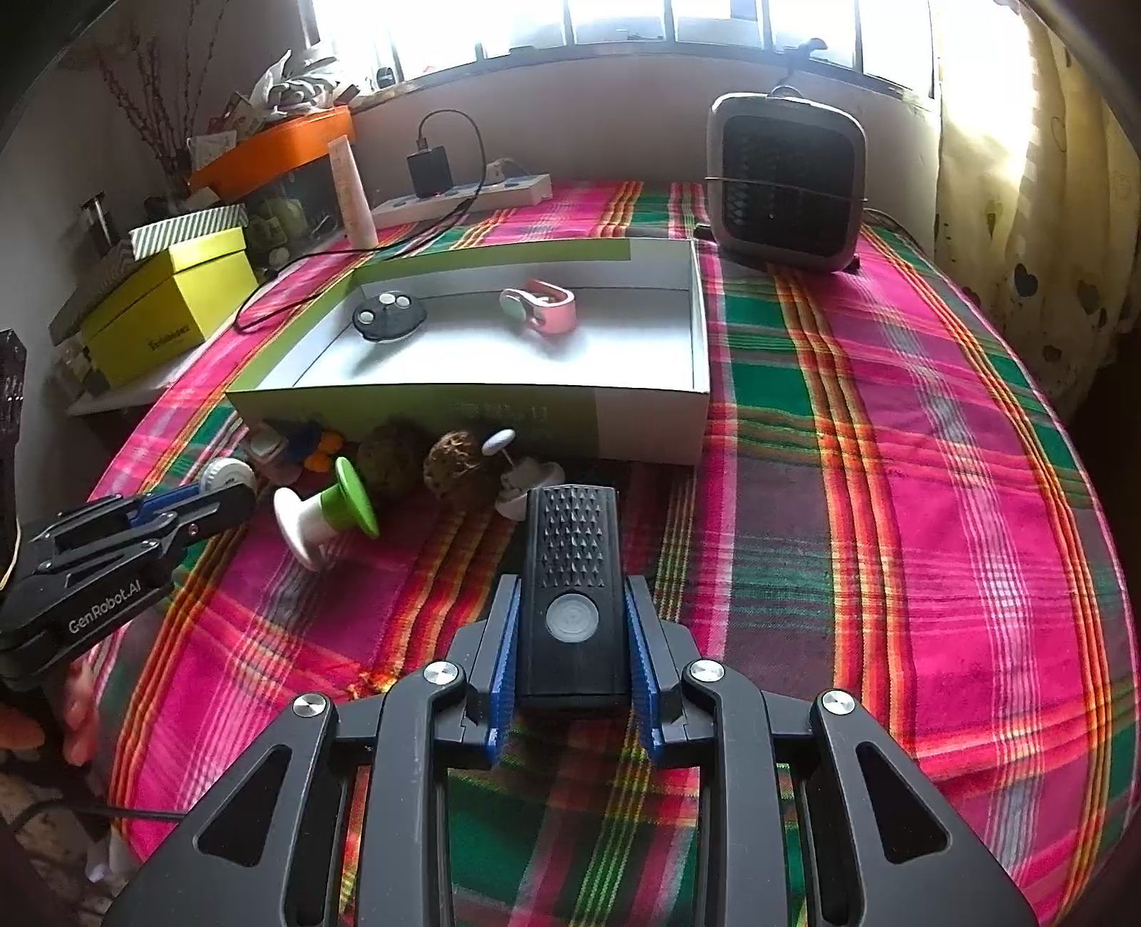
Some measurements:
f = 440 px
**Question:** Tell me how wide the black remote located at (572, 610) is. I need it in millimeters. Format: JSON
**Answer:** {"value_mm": 26}

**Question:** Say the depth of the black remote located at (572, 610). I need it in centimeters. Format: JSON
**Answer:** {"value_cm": 10.5}

